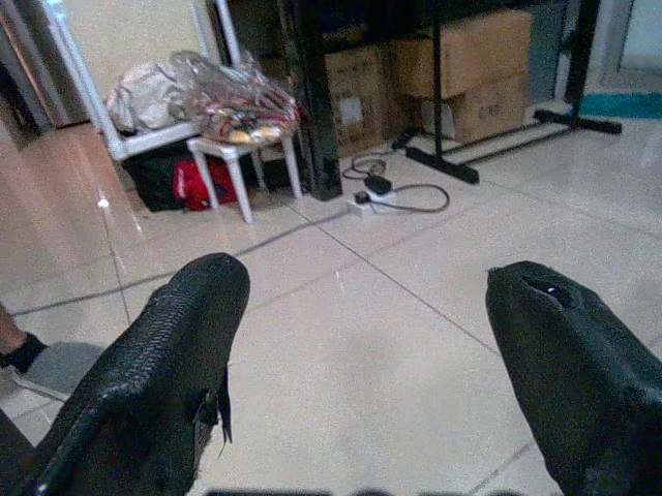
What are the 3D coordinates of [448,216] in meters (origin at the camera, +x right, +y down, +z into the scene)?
(0.310, -0.082, 1.178)

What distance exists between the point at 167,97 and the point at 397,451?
127.3 centimetres

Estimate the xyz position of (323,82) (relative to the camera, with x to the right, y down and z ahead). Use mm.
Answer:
(-38, -471, 1219)

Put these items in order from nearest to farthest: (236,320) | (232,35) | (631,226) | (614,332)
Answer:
(614,332) → (236,320) → (631,226) → (232,35)

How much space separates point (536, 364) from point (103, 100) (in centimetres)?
160.9

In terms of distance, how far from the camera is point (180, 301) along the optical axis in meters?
0.073

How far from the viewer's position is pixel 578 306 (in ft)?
0.239

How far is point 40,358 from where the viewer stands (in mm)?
827

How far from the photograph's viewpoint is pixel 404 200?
4.233ft

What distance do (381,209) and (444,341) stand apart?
537mm

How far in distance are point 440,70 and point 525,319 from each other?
1.381 metres

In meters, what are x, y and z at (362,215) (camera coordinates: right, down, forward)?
(0.076, -0.089, 1.238)

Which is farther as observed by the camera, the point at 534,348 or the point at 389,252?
the point at 389,252

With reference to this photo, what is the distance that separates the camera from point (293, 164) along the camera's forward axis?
52.63 inches

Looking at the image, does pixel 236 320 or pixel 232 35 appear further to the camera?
pixel 232 35

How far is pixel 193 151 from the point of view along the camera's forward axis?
130.5 cm

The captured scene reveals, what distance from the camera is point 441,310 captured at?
2.873 ft

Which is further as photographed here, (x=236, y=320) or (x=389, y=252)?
(x=389, y=252)

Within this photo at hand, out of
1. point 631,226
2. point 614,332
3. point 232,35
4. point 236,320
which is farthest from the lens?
point 232,35

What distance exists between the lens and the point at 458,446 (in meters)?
0.629

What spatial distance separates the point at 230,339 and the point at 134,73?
5.098ft

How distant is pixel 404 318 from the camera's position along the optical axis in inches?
34.22

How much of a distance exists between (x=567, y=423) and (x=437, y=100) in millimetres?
1406
